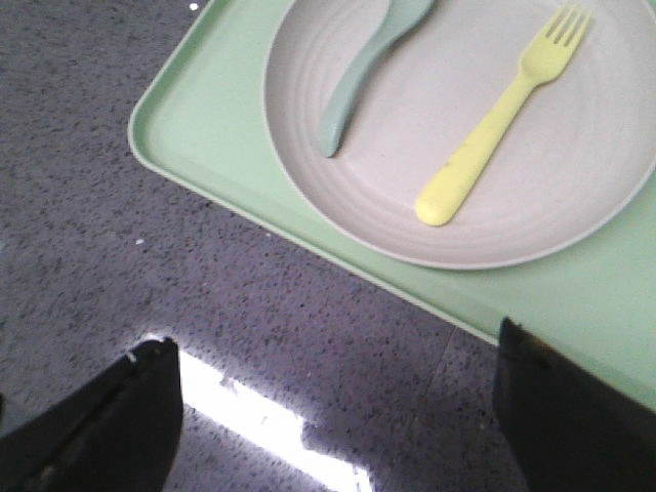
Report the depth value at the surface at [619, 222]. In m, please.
About 0.279 m
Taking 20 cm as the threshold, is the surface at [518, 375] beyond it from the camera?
Nope
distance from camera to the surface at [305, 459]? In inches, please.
About 10.3 in
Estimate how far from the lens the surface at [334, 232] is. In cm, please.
About 29.6 cm
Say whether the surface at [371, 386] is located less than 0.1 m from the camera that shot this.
Nope
